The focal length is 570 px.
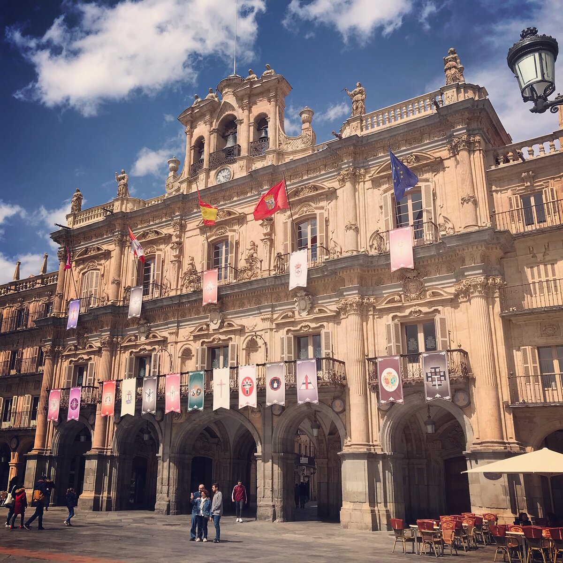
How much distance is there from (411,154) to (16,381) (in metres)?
32.1

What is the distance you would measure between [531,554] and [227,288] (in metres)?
18.5

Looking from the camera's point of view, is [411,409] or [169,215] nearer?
[411,409]

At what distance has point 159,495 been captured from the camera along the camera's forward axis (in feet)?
94.5

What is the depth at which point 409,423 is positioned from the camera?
1054 inches

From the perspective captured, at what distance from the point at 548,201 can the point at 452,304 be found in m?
5.84

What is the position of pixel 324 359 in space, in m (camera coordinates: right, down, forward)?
(1.88, 3.41, 25.08)

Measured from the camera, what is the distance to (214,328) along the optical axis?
29.8m

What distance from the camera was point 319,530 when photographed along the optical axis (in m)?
22.4

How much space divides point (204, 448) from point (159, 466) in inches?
166

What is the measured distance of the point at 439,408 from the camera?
25.4m

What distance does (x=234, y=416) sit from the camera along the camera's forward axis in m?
27.6

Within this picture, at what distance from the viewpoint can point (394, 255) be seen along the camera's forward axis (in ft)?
80.9

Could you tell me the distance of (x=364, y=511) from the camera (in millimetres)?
22359

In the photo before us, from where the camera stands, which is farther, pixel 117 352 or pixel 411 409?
pixel 117 352

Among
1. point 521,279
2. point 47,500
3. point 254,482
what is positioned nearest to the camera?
point 521,279

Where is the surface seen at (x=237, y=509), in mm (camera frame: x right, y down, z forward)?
(-2032, 10572, 26578)

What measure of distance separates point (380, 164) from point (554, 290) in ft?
32.0

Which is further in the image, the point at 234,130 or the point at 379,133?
the point at 234,130

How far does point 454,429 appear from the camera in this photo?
1029 inches

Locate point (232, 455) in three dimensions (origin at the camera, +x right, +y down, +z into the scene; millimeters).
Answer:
(-2732, 9805, 32281)

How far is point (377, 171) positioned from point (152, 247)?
1465 cm

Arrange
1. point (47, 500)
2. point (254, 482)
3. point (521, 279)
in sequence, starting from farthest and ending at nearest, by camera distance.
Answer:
point (254, 482), point (47, 500), point (521, 279)
